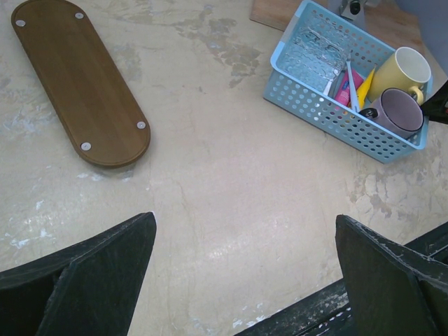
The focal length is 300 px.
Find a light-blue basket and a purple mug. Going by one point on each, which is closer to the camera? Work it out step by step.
Light-blue basket: at (322, 38), depth ≈ 61.6 cm
Purple mug: at (394, 111), depth ≈ 53.3 cm
Compare the depths: 53.3 < 61.6
Closer to the camera: purple mug
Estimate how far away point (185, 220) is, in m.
0.421
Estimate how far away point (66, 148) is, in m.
0.411
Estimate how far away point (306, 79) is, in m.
0.596
